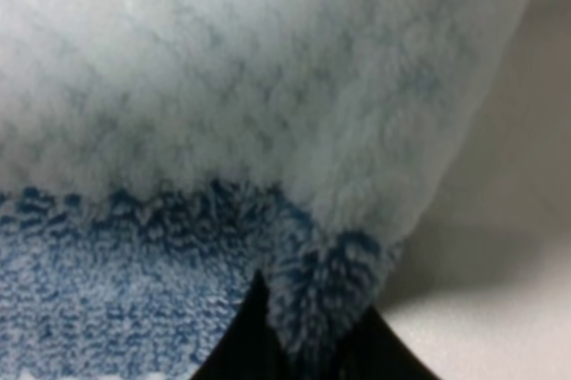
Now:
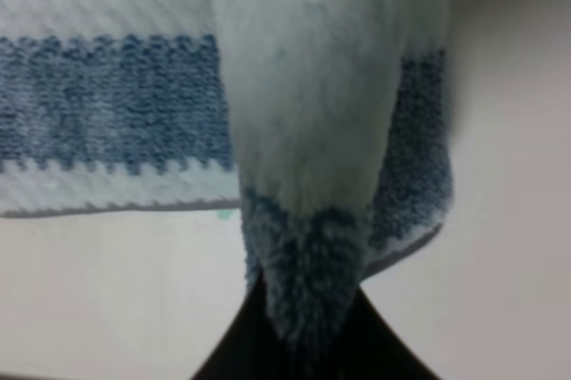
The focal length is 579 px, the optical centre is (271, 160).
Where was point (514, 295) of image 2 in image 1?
out of view
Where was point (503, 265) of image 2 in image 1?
out of view
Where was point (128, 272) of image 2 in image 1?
out of view
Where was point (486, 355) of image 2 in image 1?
out of view
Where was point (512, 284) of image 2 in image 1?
out of view
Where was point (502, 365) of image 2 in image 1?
out of view
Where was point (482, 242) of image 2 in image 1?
out of view
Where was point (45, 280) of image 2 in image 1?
out of view
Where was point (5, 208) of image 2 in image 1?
out of view
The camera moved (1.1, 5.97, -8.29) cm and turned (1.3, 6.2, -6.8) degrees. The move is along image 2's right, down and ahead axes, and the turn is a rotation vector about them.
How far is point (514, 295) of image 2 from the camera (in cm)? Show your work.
In image 1: out of view, so can't triangulate
Estimated depth ≈ 20.3 cm
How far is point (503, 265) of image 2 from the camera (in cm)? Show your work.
In image 1: out of view, so can't triangulate
Estimated depth ≈ 20.0 cm
